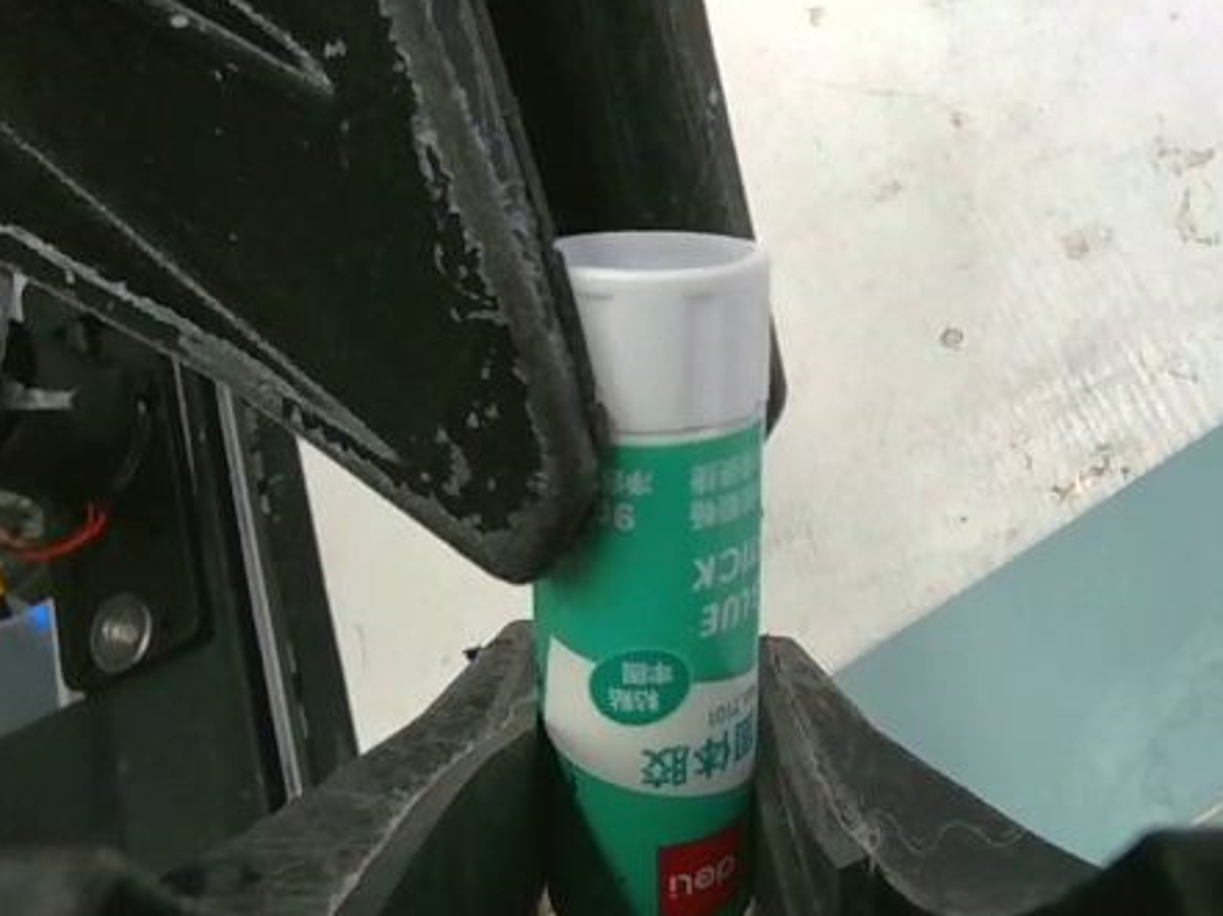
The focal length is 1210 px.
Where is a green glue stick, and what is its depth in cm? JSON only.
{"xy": [651, 599], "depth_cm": 9.7}
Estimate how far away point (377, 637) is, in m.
0.430
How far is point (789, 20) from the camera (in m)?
0.431
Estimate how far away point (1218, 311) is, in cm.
34.7
